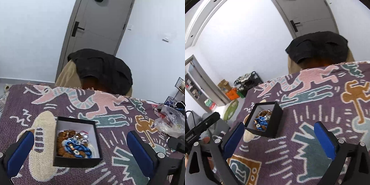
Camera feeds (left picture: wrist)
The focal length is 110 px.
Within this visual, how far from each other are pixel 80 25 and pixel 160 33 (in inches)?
42.59

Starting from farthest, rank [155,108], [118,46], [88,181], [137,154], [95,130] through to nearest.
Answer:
[118,46]
[155,108]
[95,130]
[88,181]
[137,154]

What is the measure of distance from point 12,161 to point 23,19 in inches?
66.18

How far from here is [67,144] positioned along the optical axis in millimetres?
225

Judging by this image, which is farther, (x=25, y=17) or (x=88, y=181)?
(x=25, y=17)

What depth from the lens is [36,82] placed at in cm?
165.0

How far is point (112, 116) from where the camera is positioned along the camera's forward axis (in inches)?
17.57

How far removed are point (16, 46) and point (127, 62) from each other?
1.65 meters

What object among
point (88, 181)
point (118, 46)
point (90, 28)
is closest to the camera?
point (88, 181)

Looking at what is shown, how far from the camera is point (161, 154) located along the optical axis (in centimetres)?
6.6

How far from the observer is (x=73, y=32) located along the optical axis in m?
1.41

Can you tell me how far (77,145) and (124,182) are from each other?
0.566 feet

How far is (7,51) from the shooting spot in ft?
3.90

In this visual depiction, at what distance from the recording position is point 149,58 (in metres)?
1.18

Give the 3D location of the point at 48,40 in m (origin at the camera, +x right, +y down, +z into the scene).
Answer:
(-0.603, -0.755, 1.362)

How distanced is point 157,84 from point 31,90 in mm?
1182

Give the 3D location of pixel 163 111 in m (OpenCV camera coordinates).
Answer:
(0.406, 0.097, 0.525)

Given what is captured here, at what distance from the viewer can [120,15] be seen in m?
1.44

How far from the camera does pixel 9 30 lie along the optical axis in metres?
1.03

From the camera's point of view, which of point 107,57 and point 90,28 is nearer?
point 107,57

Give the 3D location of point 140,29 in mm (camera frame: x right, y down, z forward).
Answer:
(709, -908, 1298)

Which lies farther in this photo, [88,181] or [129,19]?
[129,19]

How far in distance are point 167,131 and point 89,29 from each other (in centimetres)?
157.6
